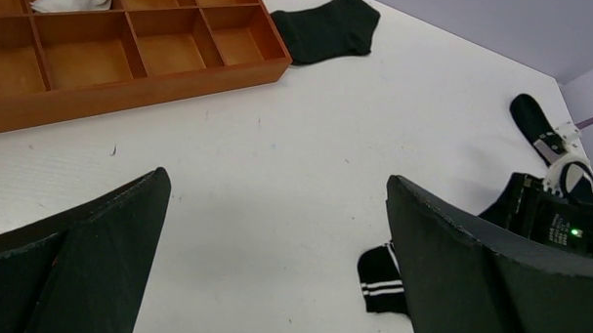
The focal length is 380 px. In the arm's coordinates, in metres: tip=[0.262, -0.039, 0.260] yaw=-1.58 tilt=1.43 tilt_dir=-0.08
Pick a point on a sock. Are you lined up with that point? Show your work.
Sock: at (378, 270)
Going straight down, the gripper lands at: (163, 281)
Error right in the picture ≈ 0.239 m
Error up in the picture ≈ 0.032 m
Picture right, in the arm's axes = (cos(yaw), sin(yaw)) = (cos(-1.58), sin(-1.58)) = (-0.009, -1.000)
Picture up, in the arm's axes = (-sin(yaw), cos(yaw)) = (1.000, -0.009)
Move = error right * picture right + error up * picture up = 0.239 * (-0.009, -1.000) + 0.032 * (1.000, -0.009) = (0.030, -0.239) m
Goal = tip + move = (0.262, -0.039) + (0.030, -0.239) = (0.292, -0.278) m
Length of the move = sqrt(0.030^2 + (-0.239)^2) = 0.241 m
Lined up (within 0.02 m)? 0.241 >= 0.02, so no
